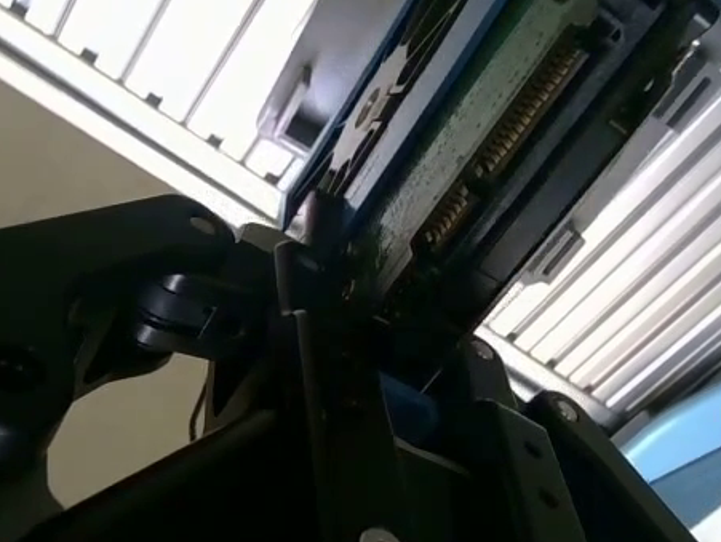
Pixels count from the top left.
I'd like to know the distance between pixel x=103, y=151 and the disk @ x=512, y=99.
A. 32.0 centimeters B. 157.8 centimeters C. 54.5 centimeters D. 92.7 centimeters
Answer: A.
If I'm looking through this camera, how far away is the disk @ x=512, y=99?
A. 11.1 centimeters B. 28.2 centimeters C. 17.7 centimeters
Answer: A.
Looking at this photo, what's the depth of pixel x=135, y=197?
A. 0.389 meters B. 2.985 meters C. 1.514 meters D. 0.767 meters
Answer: A.
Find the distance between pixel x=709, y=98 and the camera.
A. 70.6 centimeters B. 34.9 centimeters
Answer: B.
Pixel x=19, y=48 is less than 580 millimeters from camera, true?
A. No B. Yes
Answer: B.
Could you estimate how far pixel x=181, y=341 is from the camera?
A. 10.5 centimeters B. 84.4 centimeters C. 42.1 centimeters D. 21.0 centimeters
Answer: A.
